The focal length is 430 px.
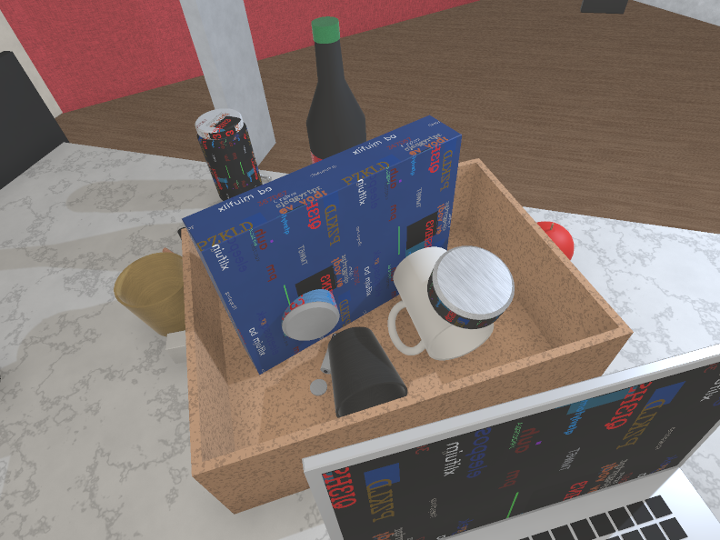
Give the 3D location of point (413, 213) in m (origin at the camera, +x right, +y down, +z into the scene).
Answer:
(0.061, -0.065, 0.496)

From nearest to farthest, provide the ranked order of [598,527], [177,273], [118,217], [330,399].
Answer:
[598,527] → [330,399] → [177,273] → [118,217]

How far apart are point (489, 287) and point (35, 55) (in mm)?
2708

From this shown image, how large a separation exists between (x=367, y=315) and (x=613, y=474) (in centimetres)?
31.0

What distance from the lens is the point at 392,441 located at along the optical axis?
0.823 ft

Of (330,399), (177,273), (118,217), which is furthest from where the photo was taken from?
(118,217)

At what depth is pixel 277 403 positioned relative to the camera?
1.629 ft

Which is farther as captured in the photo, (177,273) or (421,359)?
(177,273)

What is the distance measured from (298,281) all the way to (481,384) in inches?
8.15

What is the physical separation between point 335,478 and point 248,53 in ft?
5.899

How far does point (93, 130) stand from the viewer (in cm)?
224.5

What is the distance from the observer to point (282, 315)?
47.6 cm

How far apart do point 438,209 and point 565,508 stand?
0.330 metres

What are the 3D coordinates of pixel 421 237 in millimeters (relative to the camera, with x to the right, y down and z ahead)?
(76, -40, 536)

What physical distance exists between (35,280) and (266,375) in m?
0.416

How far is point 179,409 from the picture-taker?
1.646 ft

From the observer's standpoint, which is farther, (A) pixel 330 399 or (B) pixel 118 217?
(B) pixel 118 217

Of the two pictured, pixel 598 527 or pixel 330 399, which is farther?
pixel 330 399

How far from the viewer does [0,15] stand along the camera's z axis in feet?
6.614

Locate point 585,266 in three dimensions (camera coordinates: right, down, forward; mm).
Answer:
(316, -5, 609)

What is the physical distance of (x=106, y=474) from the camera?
1.501ft

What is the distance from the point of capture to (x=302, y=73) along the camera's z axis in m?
2.553

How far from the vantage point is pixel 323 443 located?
36.6 cm
